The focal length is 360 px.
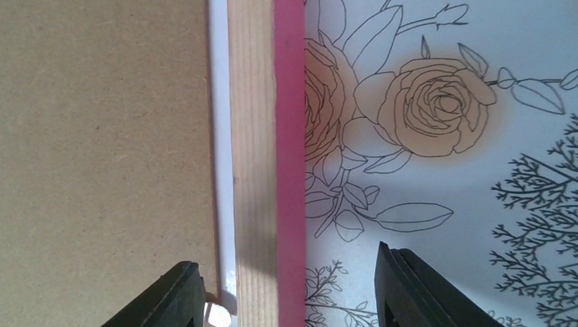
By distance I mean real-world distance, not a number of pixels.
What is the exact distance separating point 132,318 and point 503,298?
0.089m

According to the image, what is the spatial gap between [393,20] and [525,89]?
36mm

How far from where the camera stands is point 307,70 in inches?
4.23

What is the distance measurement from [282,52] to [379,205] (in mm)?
51

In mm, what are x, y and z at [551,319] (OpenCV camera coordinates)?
(65, 39, 91)

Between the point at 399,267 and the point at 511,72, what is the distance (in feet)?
0.175

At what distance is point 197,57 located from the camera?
0.122m

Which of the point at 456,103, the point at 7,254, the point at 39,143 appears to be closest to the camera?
the point at 456,103

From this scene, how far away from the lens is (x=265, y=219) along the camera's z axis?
0.329ft

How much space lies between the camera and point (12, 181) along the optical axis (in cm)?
18.2

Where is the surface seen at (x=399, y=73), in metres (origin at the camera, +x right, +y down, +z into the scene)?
(0.030, -0.024, 0.096)

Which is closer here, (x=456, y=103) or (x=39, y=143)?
(x=456, y=103)

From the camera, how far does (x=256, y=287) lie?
4.16 inches

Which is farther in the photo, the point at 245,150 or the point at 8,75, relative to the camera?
the point at 8,75

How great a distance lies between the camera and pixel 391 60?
0.097m

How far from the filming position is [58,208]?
17.0cm

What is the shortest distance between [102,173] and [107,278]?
1.93 inches

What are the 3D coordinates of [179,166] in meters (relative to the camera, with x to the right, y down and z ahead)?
(-0.041, 0.001, 0.133)

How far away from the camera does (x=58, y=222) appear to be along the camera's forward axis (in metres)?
0.171

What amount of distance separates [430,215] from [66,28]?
160mm

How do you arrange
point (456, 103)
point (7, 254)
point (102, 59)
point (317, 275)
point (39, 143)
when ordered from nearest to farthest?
point (456, 103) → point (317, 275) → point (102, 59) → point (39, 143) → point (7, 254)

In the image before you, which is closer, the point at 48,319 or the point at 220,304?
the point at 220,304

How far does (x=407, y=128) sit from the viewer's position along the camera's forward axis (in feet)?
0.321
